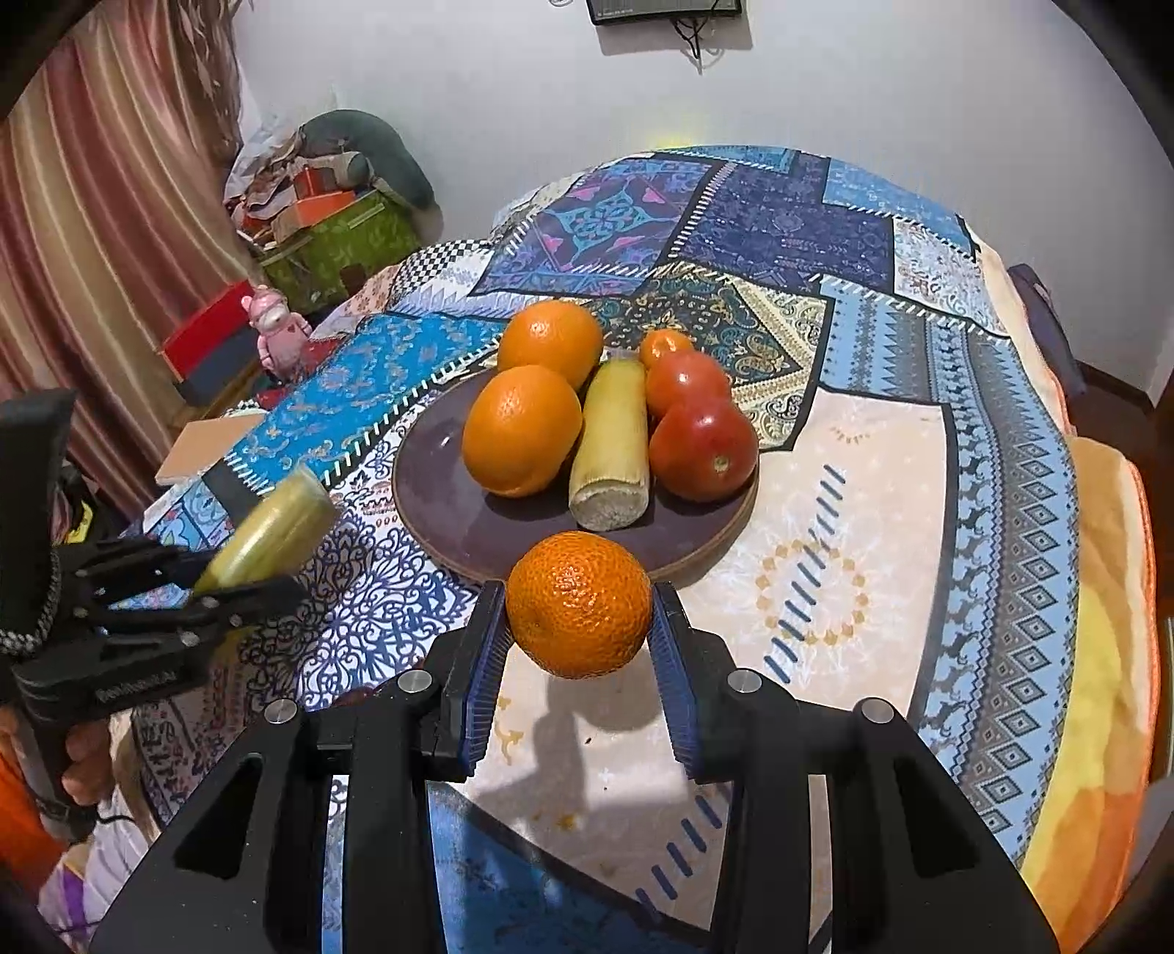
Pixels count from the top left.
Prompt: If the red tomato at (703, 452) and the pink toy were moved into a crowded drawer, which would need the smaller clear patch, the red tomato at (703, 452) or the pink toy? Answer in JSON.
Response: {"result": "the red tomato"}

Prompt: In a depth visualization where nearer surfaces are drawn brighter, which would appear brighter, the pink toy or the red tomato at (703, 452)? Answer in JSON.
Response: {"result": "the red tomato"}

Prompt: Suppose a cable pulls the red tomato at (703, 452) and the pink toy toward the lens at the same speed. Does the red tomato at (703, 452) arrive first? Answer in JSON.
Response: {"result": "yes"}

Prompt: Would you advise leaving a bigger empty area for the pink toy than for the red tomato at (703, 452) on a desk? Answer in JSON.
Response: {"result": "yes"}

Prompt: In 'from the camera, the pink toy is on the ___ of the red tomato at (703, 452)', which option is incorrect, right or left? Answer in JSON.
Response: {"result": "right"}

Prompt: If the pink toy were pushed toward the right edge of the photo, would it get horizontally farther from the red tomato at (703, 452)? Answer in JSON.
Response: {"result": "no"}

